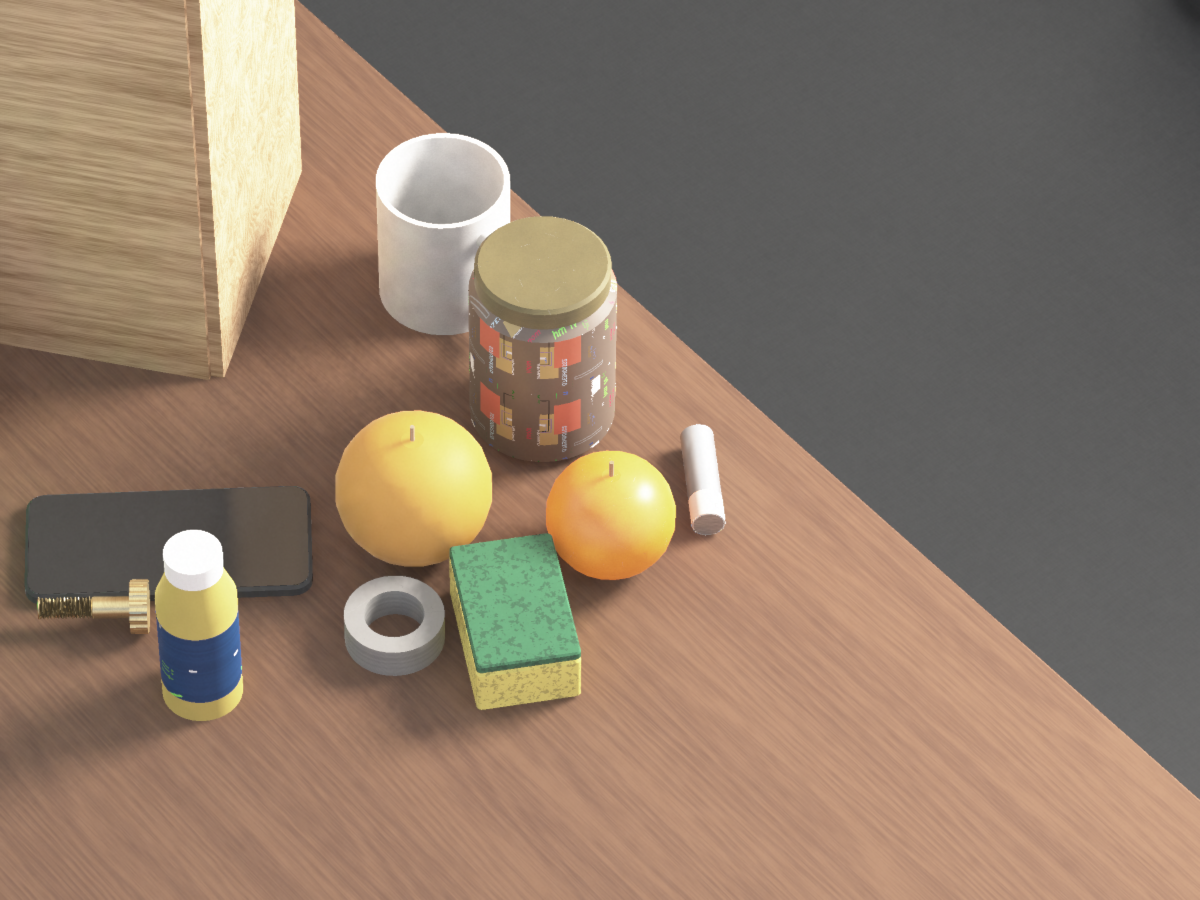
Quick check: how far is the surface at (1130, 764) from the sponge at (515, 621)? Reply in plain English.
Measured point to point, the surface at (1130, 764) and the sponge at (515, 621) are 33 cm apart.
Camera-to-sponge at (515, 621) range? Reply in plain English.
The distance from the camera to the sponge at (515, 621) is 273 cm.
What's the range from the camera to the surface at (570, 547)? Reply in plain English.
The camera depth at the surface at (570, 547) is 276 cm.
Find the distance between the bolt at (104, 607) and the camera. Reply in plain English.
The range from the camera to the bolt at (104, 607) is 275 cm.
